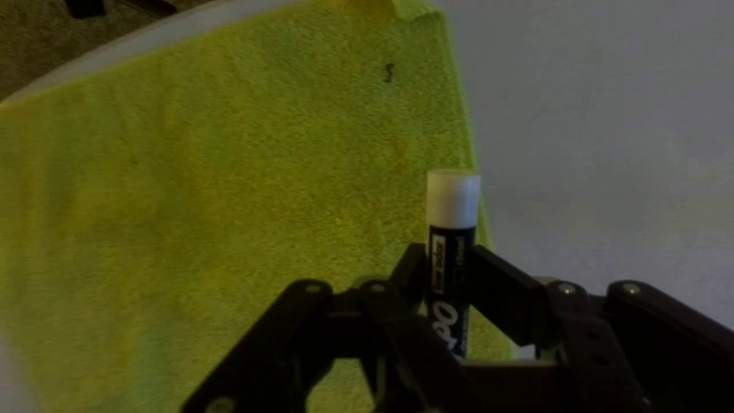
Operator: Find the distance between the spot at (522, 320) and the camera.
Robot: Approximately 132 mm.
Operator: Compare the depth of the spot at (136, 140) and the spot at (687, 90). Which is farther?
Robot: The spot at (136, 140).
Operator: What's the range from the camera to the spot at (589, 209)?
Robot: Approximately 223 mm.
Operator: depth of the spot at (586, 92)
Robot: Approximately 210 mm.
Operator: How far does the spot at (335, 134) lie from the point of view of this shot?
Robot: Approximately 225 mm.
